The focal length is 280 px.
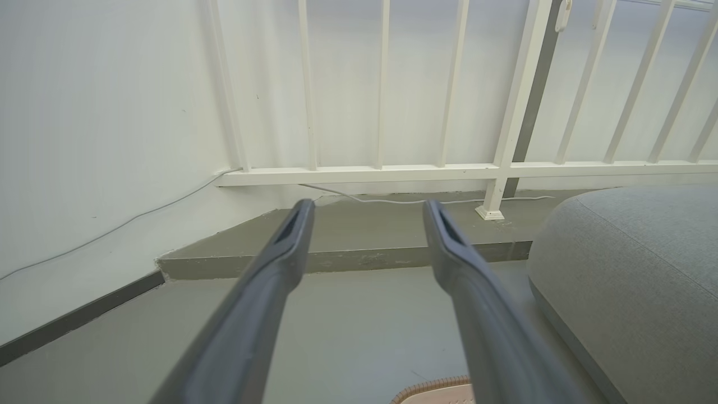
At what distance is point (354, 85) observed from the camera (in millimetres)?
939

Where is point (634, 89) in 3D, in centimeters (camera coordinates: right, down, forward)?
(85.3, -32.0, 79.8)

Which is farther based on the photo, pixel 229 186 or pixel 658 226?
pixel 229 186

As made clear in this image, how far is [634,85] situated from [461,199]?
0.633 meters

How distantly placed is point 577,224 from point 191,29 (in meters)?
0.927

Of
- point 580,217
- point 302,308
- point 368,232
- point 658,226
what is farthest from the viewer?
point 368,232

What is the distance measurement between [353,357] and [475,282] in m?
0.597

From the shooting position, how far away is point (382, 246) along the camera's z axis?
0.786m

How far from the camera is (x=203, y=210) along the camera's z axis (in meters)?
0.778

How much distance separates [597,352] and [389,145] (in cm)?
80.2

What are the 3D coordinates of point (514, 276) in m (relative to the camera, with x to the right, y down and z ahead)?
(0.452, 0.241, 0.777)

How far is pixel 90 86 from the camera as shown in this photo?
1.673 feet

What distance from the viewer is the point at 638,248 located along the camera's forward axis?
41.1cm

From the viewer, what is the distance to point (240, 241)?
0.809 m

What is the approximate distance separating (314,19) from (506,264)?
952 mm

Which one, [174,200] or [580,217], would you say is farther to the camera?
[174,200]

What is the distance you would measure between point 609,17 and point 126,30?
1.174m

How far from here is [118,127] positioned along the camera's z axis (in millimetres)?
566

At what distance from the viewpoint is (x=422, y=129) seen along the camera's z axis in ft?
3.357

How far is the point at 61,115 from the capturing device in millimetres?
490

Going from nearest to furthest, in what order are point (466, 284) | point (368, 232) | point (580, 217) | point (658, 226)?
point (466, 284) < point (658, 226) < point (580, 217) < point (368, 232)

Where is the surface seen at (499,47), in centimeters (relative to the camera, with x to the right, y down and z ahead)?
(48.0, -49.2, 91.1)

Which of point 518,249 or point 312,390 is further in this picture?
point 518,249
